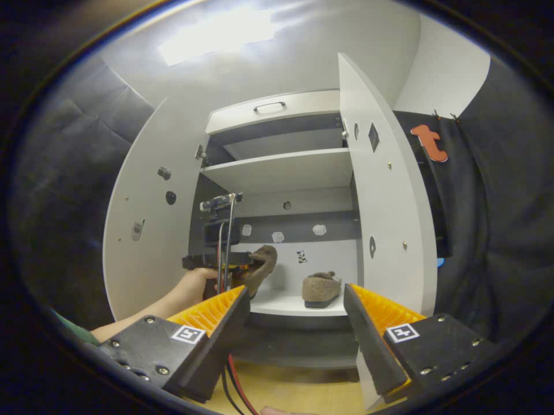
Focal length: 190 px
**Which is more close to camera, pixel (x=441, y=282) or pixel (x=302, y=309)? Answer in JSON.**
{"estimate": "pixel (x=302, y=309)"}

**Say the depth of pixel (x=231, y=117). Measure in millimeters. Answer in JSON.**
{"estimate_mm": 613}

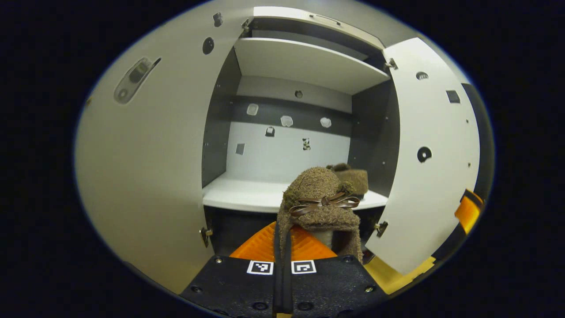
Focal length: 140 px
**Which is more close to camera, pixel (x=317, y=212) or pixel (x=291, y=255)? Answer in JSON.**
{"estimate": "pixel (x=291, y=255)"}

**Say the depth of pixel (x=246, y=191). Measure in millimeters. Answer in JSON.**
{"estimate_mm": 336}

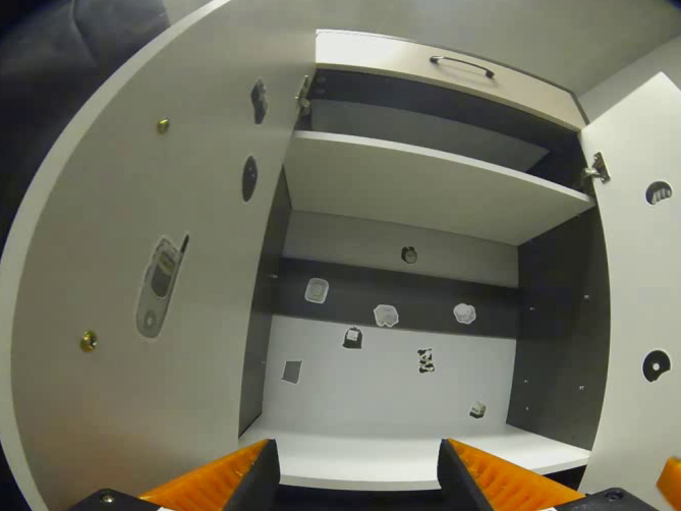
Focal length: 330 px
**Which is more close to camera, pixel (x=138, y=333) or pixel (x=597, y=261)? Answer in JSON.**
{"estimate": "pixel (x=138, y=333)"}

**Say the depth of pixel (x=231, y=475). Measure in millimeters. Answer in JSON.**
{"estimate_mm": 94}

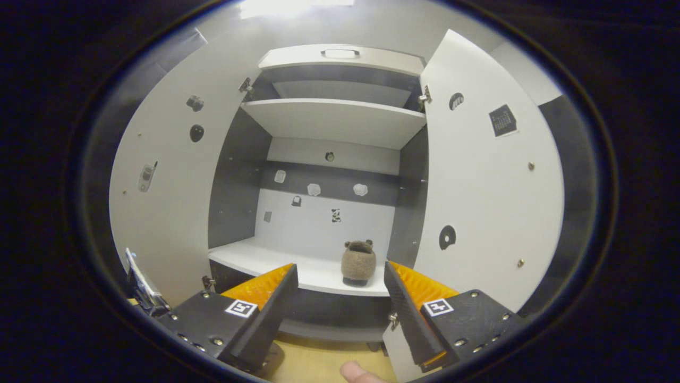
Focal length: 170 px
**Which is more close to camera, pixel (x=394, y=171) or pixel (x=234, y=142)? Answer in JSON.**
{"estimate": "pixel (x=234, y=142)"}

**Say the depth of pixel (x=318, y=92). Measure in millimeters. Answer in JSON.**
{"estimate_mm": 517}

